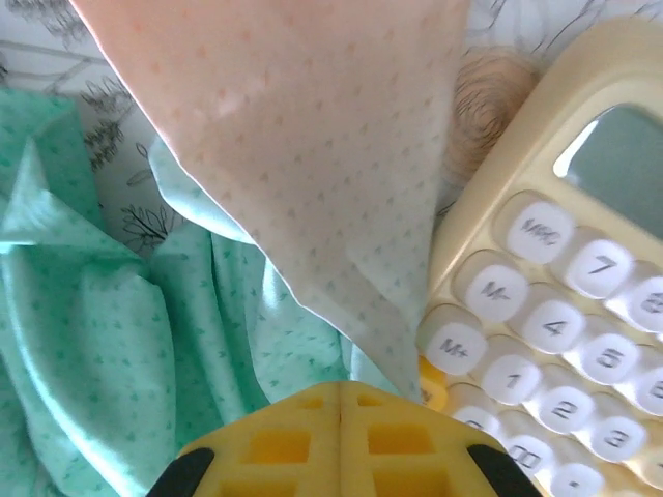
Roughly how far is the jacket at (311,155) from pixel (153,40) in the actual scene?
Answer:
3.8 centimeters.
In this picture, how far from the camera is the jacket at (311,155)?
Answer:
9.0 centimeters.
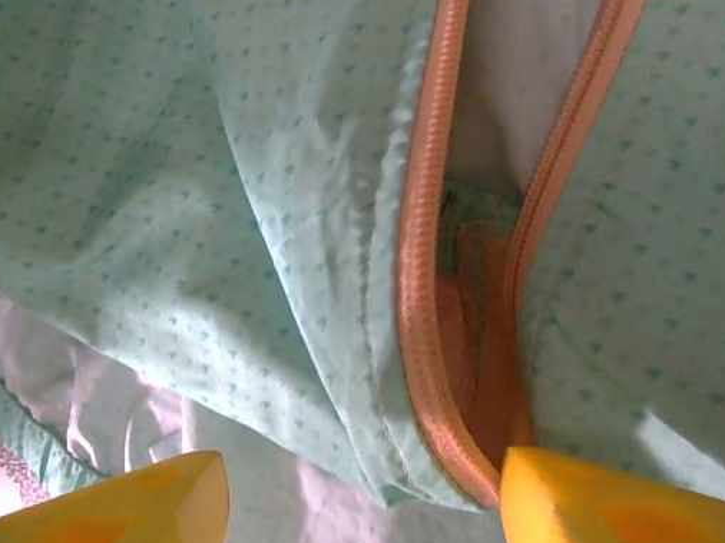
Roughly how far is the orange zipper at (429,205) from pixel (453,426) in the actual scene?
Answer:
3.8 centimeters.
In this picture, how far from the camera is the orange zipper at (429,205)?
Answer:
9.5 centimeters.
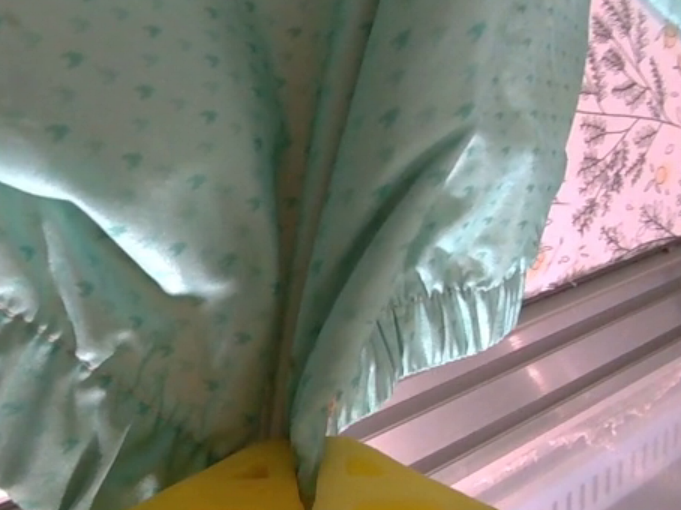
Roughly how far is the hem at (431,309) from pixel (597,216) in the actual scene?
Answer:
16.4 centimeters.
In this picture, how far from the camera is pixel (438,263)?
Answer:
14.6 centimeters.
